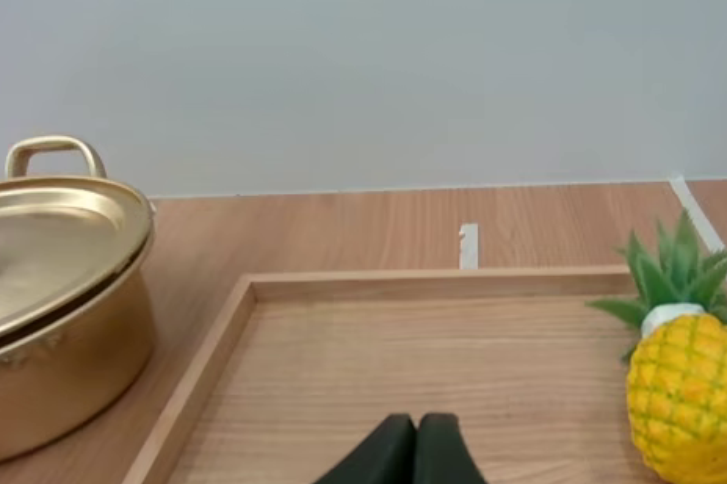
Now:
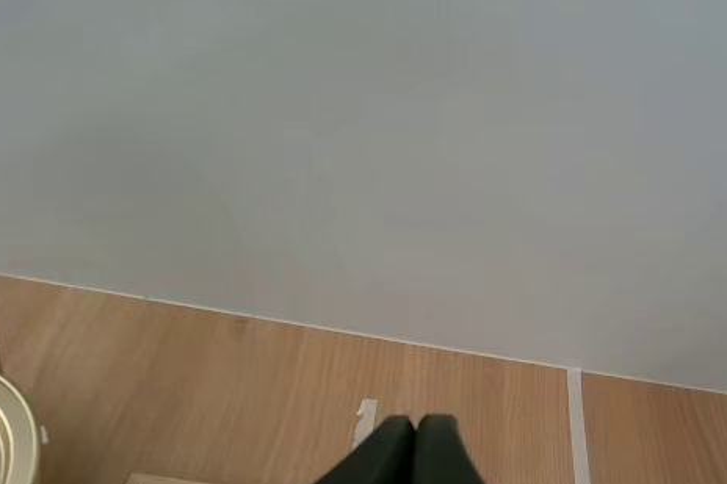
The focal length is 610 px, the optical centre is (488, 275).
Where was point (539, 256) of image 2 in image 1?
[607, 18]
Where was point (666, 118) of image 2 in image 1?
out of view
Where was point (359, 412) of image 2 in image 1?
[461, 233]
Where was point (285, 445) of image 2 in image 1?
[391, 263]
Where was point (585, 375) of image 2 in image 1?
[690, 181]
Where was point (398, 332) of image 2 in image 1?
[485, 174]
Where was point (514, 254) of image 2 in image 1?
[581, 23]
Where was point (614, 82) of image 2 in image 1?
out of view
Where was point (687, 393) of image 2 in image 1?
out of view
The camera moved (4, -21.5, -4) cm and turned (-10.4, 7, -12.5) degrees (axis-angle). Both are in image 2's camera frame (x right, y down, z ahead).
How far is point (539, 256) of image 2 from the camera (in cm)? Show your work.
Match in image 1: (607, 18)
Lens distortion: small
Corrected for the turn = (607, 18) rotated by (10.4, -7, 12.5) degrees = (608, -89)
Parallax in y = -89 - 256 = -345 px
Pixels from centre = -89 - 275 = -364 px
Depth = (focal length · move down - pixels from centre · move ahead) / parallax = (610 · (-21.5) - (-364) · (-4)) / (-345) = (-13115 - 1456) / (-345) = -14571 / (-345) = 42.2 cm
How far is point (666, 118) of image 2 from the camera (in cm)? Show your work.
Match in image 1: out of view, so can't triangulate
Depth by eye ≈ 33.3 cm
